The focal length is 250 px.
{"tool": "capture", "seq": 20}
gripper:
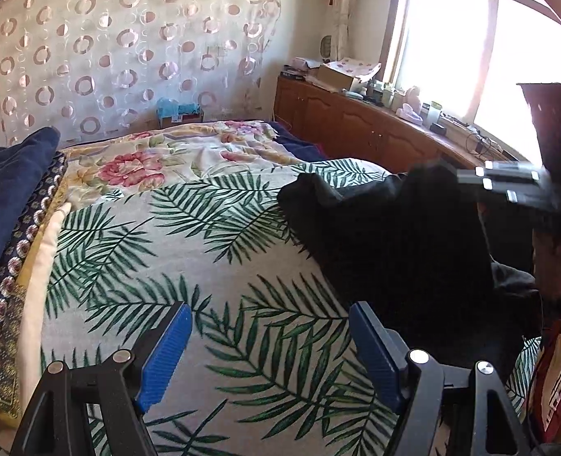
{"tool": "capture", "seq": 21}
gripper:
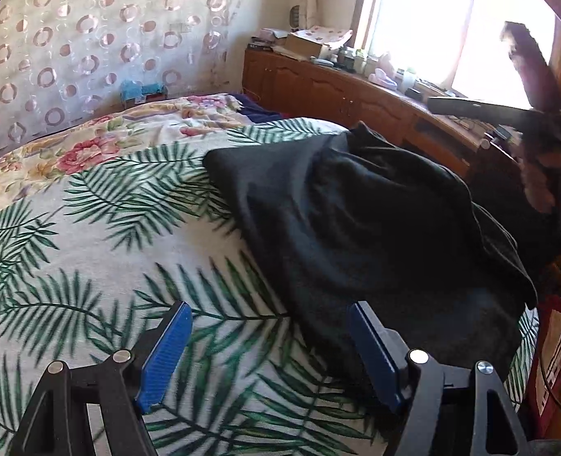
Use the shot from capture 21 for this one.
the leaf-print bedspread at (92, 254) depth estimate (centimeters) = 14
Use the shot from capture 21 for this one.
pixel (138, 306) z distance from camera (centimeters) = 13
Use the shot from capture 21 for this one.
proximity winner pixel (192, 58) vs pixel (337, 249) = pixel (337, 249)
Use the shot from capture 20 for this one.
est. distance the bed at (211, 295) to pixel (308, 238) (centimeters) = 11
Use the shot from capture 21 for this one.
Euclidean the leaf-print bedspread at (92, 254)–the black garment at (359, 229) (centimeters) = 20
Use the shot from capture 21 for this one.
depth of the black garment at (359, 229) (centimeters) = 18
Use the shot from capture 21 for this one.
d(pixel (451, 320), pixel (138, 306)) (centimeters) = 21
